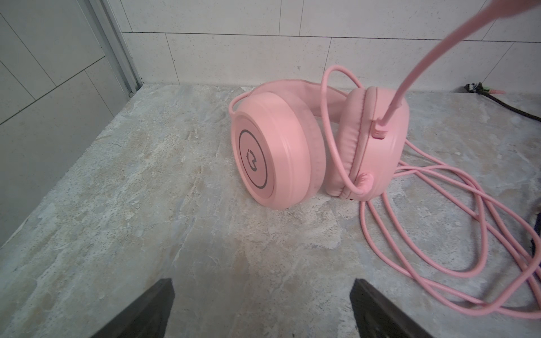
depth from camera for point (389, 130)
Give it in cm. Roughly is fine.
Looks like 14 cm.
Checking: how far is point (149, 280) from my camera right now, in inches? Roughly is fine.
Roughly 6 in.
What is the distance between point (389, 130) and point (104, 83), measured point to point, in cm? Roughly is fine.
It's about 46 cm.
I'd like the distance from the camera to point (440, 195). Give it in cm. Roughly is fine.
Roughly 22 cm.
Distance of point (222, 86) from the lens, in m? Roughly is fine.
The depth is 0.37 m.
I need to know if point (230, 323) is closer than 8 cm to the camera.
no
